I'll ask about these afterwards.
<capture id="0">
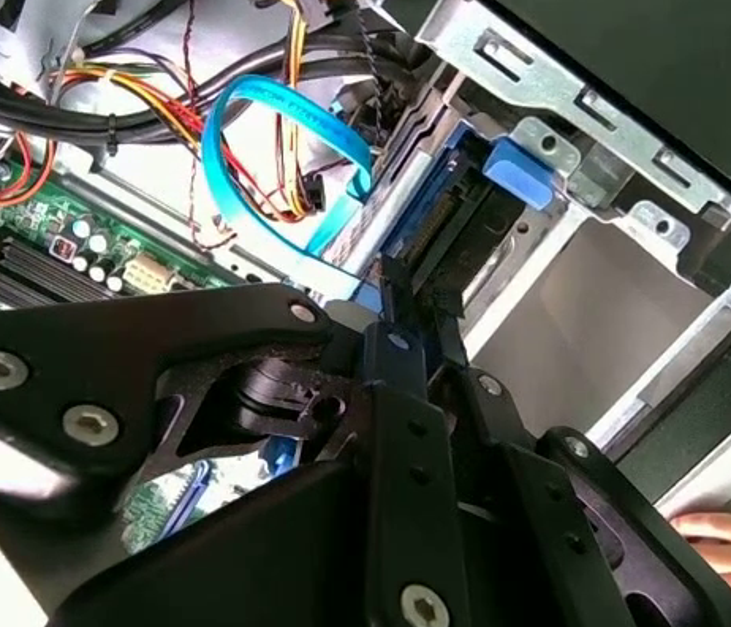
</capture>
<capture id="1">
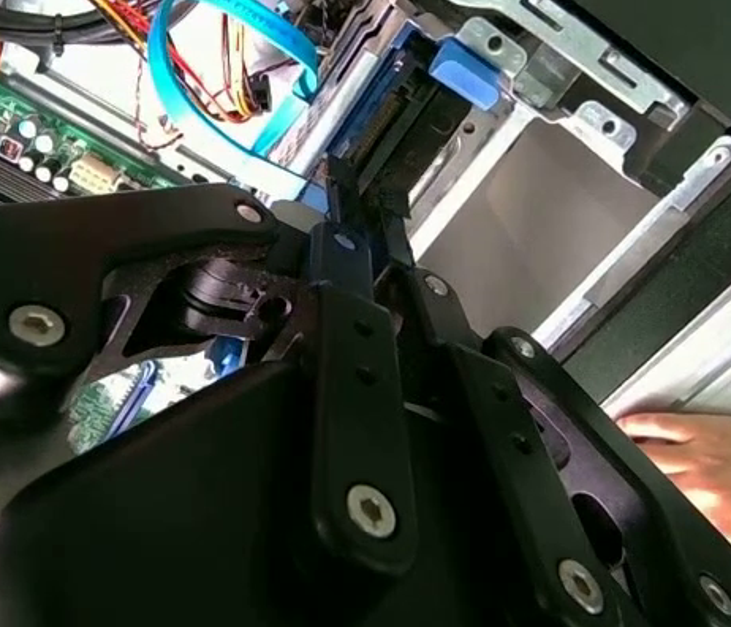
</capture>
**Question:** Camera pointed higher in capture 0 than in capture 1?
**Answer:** Yes.

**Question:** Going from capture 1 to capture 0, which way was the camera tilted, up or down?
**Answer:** Up.

